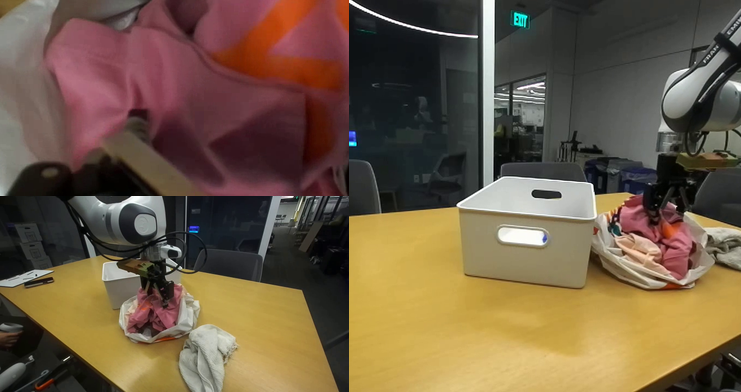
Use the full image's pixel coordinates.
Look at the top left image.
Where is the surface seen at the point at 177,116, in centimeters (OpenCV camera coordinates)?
(0.1, 0.6, 14.0)

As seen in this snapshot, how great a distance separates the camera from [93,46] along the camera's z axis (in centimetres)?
16.5

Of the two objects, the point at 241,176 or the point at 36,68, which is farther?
the point at 36,68

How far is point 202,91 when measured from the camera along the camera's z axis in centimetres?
14.1

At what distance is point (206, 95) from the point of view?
0.461ft

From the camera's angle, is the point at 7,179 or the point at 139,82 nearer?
the point at 139,82

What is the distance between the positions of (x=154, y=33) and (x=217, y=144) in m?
0.048

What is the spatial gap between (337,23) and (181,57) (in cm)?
5.4

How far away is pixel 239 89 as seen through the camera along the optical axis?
0.456 ft

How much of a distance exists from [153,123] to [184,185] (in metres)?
0.050

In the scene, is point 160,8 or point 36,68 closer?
point 160,8

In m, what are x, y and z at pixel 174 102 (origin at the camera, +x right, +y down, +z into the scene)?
(0.000, 0.001, 0.142)

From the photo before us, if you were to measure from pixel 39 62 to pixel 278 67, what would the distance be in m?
0.112

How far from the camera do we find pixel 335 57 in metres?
0.137

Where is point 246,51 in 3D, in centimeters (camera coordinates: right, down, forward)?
(2.5, -1.6, 14.3)

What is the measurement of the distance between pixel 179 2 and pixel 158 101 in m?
0.050

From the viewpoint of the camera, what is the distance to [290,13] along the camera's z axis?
0.140m

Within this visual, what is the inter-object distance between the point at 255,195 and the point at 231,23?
0.195 ft

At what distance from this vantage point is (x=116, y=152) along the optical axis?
0.114 meters

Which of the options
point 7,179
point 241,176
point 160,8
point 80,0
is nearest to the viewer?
point 241,176

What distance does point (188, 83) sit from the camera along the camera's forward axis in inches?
5.62

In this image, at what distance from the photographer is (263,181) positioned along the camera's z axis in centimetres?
13.2

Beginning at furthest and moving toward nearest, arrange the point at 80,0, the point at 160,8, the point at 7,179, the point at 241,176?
the point at 80,0 → the point at 7,179 → the point at 160,8 → the point at 241,176
